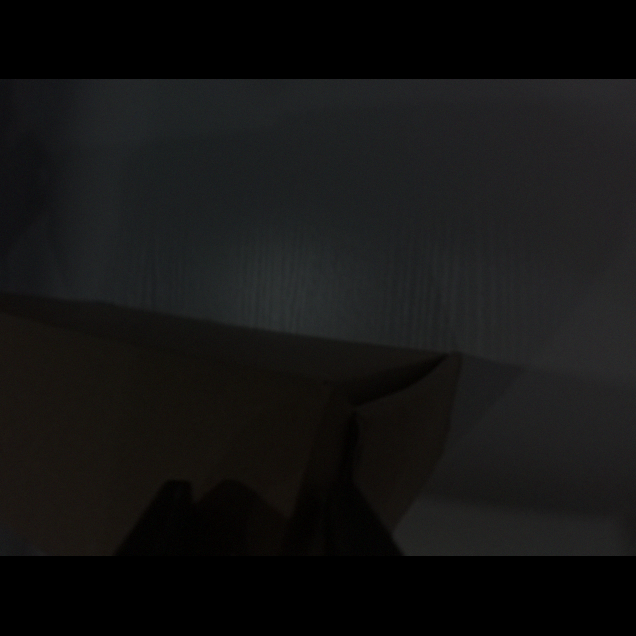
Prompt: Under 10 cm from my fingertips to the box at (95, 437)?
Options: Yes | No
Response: Yes

